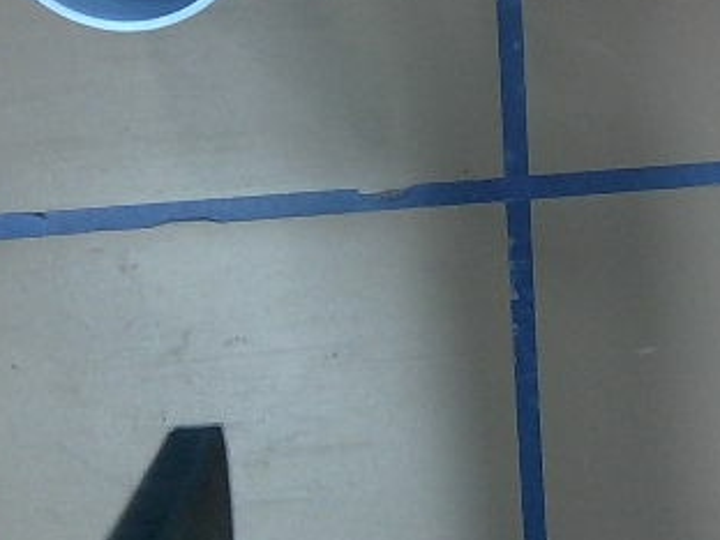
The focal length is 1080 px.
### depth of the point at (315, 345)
449 mm

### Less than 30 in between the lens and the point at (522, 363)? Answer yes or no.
Yes

